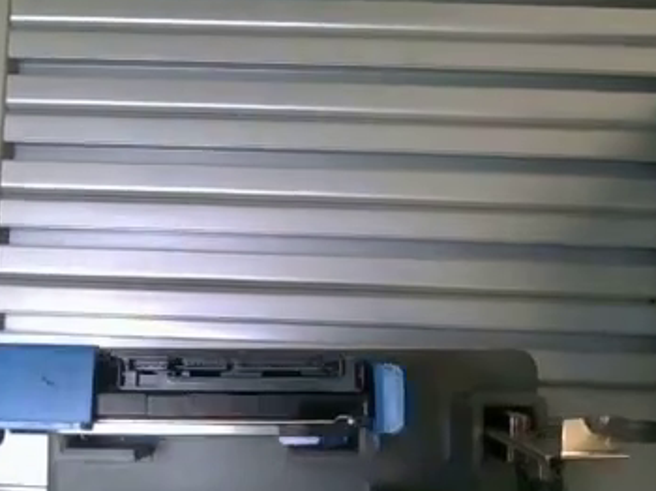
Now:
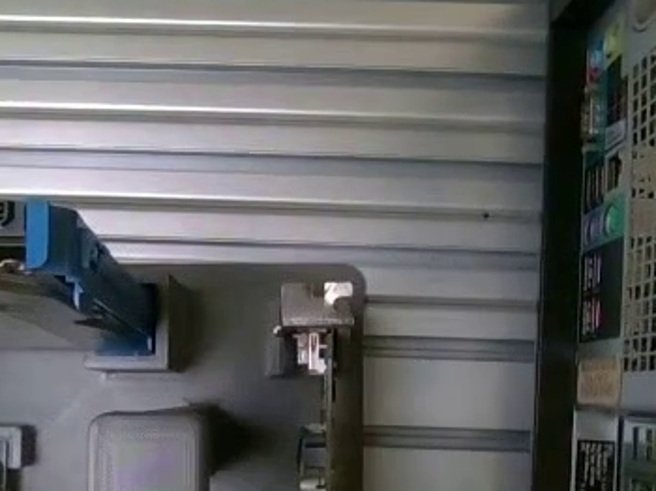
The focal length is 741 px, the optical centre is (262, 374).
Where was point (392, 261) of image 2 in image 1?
[555, 345]
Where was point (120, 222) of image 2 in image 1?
[295, 306]
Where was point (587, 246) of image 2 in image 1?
out of view
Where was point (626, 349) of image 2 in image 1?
out of view
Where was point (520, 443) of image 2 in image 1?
out of view
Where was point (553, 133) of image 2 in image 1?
out of view
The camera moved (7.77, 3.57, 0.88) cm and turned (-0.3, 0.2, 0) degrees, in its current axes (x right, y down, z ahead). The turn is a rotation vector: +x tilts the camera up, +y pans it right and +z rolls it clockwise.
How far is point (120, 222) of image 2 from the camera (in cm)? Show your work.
Match in image 1: (295, 306)
Lens distortion: small
Without the rotation = (295, 306) rotated by (0.3, -0.2, 0) degrees = (292, 302)
Parallax in x = 292 - 120 = 172 px
Pixels from centre = 292 - 262 = 30 px
Depth = (focal length × move right - pixels from centre × move ahead) / parallax = (741 × 7.77 - 30 × 0.88) / 172 = (5757.57 - 26.4) / 172 = 5731.17 / 172 = 33.3 cm
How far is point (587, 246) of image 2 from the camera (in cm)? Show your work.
Match in image 1: out of view, so can't triangulate
Estimated depth ≈ 30.1 cm
